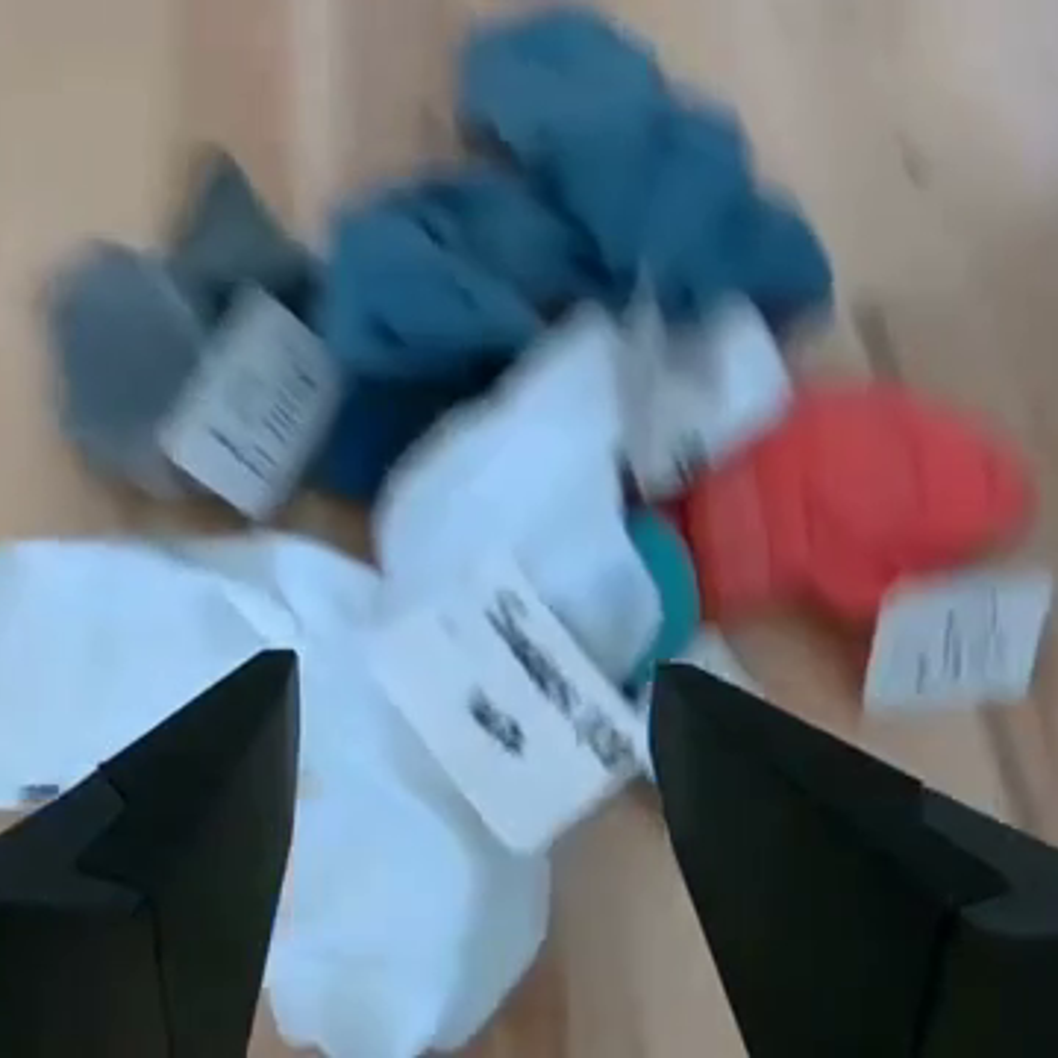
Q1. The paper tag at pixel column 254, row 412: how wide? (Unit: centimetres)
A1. It's about 3.6 centimetres across.

